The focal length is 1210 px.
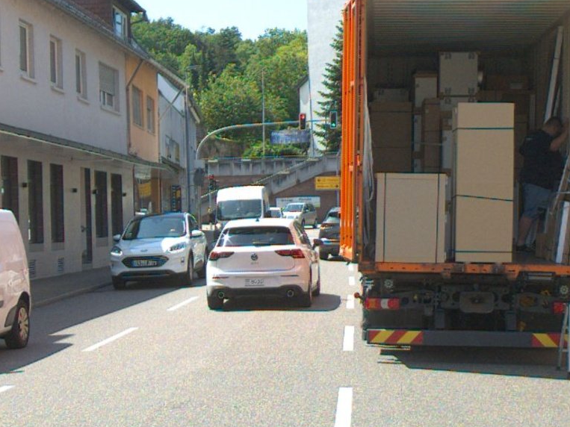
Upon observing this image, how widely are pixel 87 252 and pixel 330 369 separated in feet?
77.7

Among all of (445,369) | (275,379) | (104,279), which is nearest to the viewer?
(275,379)

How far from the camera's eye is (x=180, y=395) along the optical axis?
10.4 meters

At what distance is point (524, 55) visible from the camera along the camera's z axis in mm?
19495

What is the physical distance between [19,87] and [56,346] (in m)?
14.6

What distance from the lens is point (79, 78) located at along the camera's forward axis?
3509 cm

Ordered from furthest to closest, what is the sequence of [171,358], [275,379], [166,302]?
[166,302], [171,358], [275,379]

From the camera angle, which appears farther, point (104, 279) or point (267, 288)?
point (104, 279)

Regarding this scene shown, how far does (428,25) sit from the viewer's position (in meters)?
16.0

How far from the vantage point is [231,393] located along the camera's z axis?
10501 millimetres

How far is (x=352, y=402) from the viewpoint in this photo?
1016 centimetres

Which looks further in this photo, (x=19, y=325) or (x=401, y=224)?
(x=19, y=325)

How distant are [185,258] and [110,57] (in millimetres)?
12319

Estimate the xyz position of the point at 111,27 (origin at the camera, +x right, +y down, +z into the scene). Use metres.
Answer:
(-5.98, -6.12, 41.40)

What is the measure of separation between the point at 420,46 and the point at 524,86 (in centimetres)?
170

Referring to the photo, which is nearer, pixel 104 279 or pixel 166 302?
pixel 166 302

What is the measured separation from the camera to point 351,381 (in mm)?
11460

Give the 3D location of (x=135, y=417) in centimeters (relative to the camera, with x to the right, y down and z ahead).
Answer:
(-116, 151, 933)

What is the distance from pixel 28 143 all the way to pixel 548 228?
1517 centimetres

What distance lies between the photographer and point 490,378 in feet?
38.9

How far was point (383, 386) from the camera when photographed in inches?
438

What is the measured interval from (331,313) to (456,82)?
4.09m

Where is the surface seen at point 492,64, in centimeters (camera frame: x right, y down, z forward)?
(340, -233, 1996)
